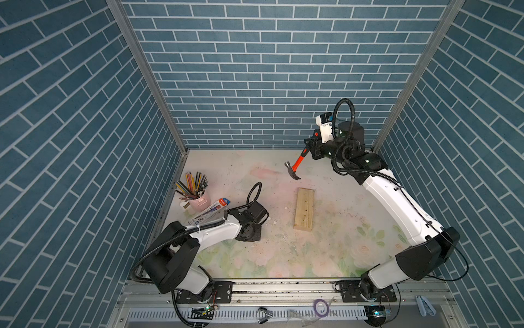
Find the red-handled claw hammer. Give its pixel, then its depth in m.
(291, 170), 0.863 m
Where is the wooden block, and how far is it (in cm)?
(303, 220), 89.8 cm
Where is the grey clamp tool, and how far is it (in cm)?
(425, 307), 71.1 cm
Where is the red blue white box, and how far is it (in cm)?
(221, 203), 98.4 cm
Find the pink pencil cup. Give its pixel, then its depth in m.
(200, 204), 0.903 m
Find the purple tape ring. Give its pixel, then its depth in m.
(315, 302), 0.729 m
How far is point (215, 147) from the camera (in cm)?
127.4
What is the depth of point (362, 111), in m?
1.068
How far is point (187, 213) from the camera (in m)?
0.966
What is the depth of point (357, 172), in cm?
52.5
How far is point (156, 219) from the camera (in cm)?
98.7
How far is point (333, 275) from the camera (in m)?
0.797
